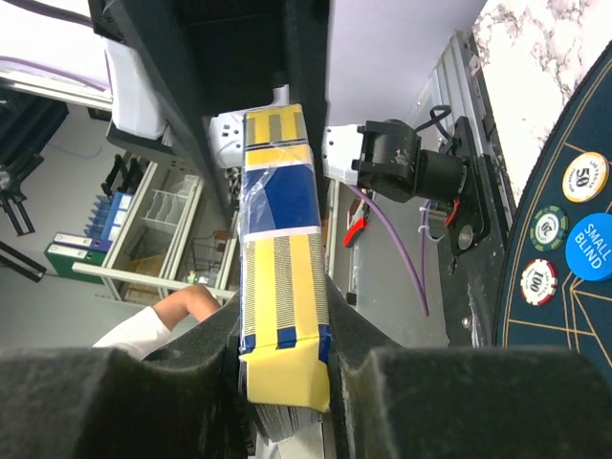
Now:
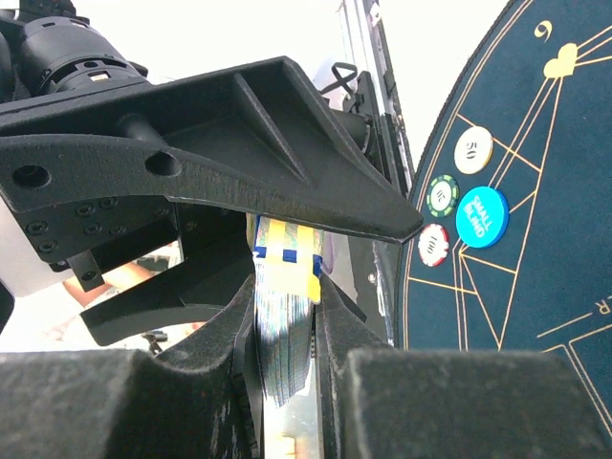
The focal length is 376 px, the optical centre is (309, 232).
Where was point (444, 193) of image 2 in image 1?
[550, 225]
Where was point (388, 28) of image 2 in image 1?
[488, 74]
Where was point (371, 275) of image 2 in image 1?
[465, 320]
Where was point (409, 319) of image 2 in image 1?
hidden
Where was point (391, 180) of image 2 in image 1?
[489, 218]
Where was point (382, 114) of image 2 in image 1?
[480, 155]
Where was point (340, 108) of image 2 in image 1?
[436, 150]
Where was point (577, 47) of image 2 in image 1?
out of view
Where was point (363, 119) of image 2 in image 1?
[460, 160]
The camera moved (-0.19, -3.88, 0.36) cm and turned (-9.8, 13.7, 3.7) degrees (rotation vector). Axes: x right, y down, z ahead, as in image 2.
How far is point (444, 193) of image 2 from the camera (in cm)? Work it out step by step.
Same point in image 1: (550, 225)
Lens distortion: small
Corrected for the turn = (550, 225) rotated by (9.8, -13.7, -3.7) degrees = (439, 152)
Shift in y = 152 − 193 = -41 px
Pixels from centre = 152 − 232 = -80 px
Depth = (focal length × move down − pixels from centre × move ahead) ÷ shift = (376 × (-3.88) − (-80) × 0.36) ÷ (-41) = (-1458.88 − (-28.8)) ÷ (-41) = -1430.08 ÷ (-41) = 34.9 cm
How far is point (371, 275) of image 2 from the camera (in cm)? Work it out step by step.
Same point in image 1: (465, 320)
Lens distortion: small
Corrected for the turn = (465, 320) rotated by (9.8, -13.7, -3.7) degrees = (368, 244)
Shift in y = 244 − 275 = -31 px
Pixels from centre = 244 − 232 = 12 px
Depth = (focal length × move down − pixels from centre × move ahead) ÷ shift = (376 × (-3.88) − 12 × 0.36) ÷ (-31) = (-1458.88 − 4.32) ÷ (-31) = -1463.2 ÷ (-31) = 47.2 cm
